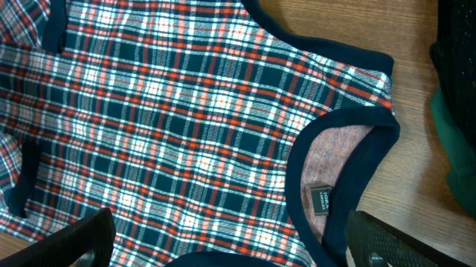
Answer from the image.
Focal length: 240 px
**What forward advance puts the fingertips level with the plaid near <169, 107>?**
Approximately 8 in

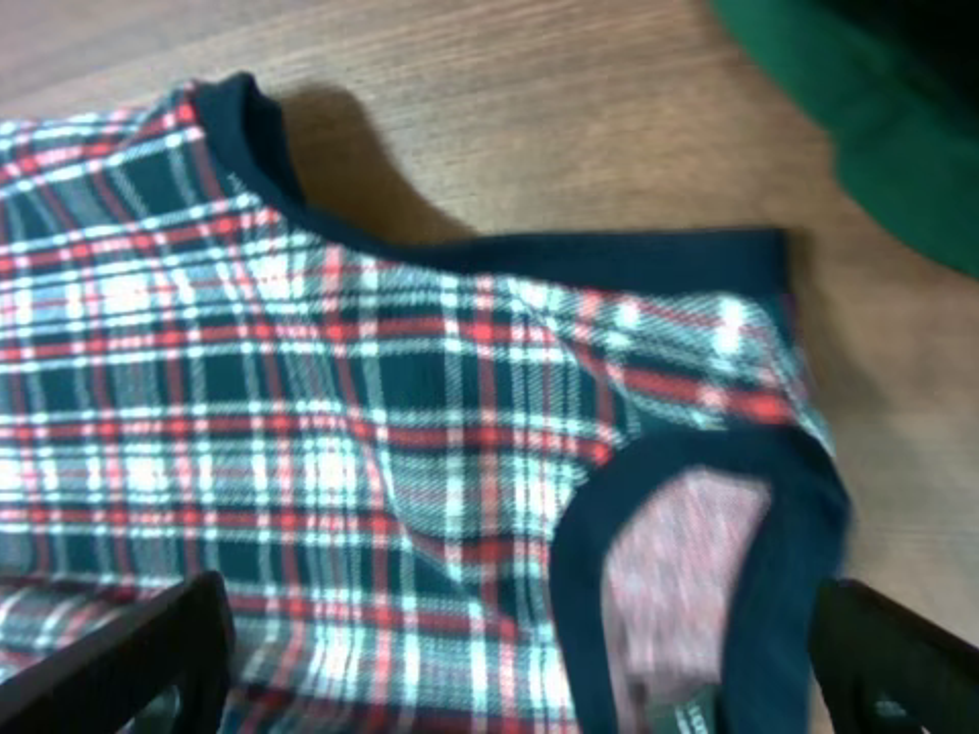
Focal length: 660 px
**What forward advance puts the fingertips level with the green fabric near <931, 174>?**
Approximately 4 in

